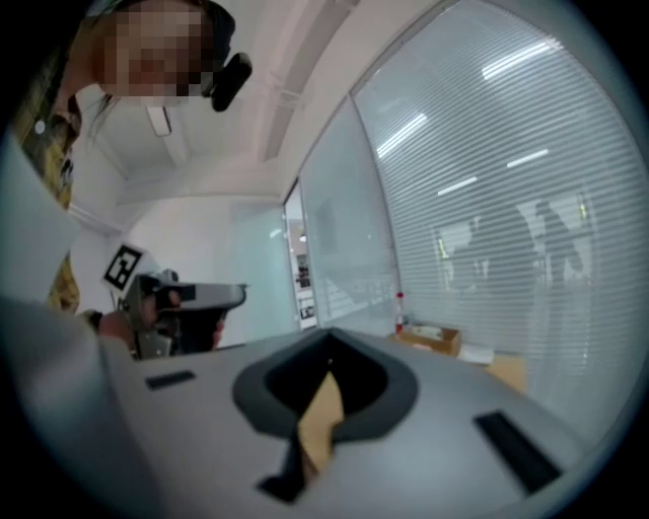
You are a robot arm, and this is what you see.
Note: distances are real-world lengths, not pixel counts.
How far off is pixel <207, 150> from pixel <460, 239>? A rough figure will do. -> 12 feet
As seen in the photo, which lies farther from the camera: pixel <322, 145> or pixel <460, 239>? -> pixel <322, 145>
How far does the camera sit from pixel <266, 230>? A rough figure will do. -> 8 feet
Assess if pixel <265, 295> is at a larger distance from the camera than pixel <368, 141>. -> yep
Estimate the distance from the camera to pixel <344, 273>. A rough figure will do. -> 4 feet
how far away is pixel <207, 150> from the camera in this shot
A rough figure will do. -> 7 feet
